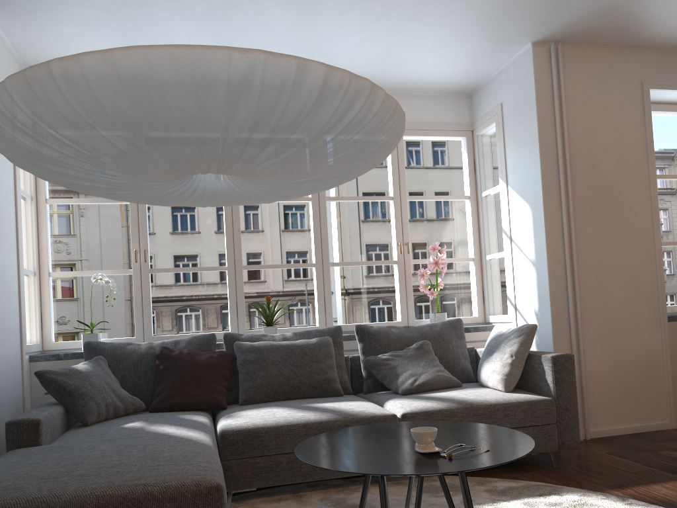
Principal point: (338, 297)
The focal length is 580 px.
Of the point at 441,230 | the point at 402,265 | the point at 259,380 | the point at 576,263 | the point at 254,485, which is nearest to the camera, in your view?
the point at 254,485

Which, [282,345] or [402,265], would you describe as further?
[402,265]

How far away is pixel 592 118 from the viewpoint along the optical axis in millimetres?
4200

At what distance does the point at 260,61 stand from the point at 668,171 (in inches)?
2379

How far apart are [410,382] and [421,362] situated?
0.26 metres

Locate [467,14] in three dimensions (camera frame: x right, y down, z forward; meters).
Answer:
(0.81, -1.78, 3.67)

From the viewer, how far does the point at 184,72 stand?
4.87ft

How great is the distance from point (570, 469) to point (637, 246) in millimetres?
1831

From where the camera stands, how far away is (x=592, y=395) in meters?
4.09

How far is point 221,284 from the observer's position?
5893 cm

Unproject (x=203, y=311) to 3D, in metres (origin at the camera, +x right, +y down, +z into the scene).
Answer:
(-13.54, 1.40, 58.85)

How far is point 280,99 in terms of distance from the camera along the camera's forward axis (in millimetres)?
1606

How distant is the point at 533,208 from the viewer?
13.7ft

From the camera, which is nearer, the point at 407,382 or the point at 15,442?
the point at 15,442

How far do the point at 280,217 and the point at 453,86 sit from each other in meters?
54.7

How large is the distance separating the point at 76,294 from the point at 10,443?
60.1 meters

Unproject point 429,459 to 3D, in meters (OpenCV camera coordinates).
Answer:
(0.29, 0.51, 1.85)

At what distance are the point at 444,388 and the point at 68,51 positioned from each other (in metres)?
3.30

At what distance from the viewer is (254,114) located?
162cm

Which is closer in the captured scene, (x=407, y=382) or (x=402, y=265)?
(x=407, y=382)

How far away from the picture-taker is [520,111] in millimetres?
4292

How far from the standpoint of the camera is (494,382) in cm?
359

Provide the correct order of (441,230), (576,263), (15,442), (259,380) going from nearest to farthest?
1. (15,442)
2. (259,380)
3. (576,263)
4. (441,230)
